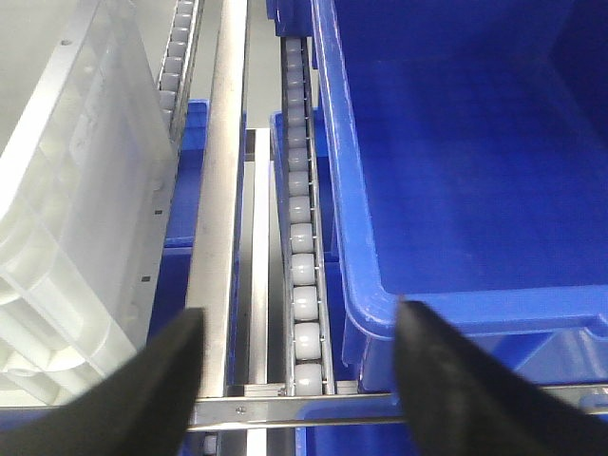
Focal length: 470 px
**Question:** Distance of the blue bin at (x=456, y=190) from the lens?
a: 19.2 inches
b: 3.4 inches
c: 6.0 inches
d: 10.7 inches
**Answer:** a

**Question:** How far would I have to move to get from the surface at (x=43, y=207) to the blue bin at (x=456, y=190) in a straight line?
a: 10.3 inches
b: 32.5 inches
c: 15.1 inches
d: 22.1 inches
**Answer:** c

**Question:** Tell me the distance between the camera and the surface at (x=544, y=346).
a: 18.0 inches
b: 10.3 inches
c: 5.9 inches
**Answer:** b

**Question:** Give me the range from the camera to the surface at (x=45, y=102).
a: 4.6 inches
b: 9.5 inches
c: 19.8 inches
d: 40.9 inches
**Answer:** b

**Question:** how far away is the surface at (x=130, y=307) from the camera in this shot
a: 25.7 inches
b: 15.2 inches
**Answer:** b

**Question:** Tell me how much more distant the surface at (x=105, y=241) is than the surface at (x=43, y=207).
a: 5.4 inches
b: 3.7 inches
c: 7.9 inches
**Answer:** b

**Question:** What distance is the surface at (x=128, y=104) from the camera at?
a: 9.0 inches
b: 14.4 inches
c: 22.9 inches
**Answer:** b

